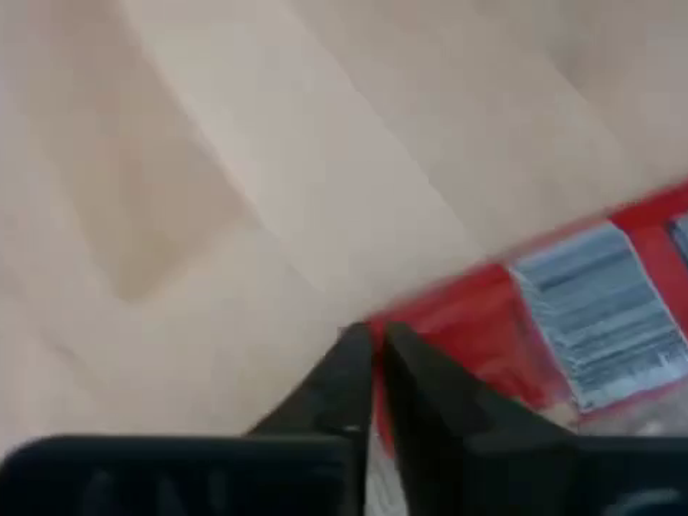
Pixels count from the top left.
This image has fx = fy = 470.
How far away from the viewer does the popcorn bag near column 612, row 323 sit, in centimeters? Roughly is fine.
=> About 11 centimeters from the camera.
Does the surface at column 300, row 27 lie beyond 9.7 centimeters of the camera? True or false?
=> true
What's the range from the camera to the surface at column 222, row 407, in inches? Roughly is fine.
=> I'd estimate 5 inches.
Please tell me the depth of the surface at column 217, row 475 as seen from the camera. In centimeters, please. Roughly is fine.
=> About 3 centimeters.
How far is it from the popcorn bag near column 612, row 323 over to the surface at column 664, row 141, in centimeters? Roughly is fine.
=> roughly 5 centimeters
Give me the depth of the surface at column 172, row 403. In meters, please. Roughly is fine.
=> About 0.13 meters.
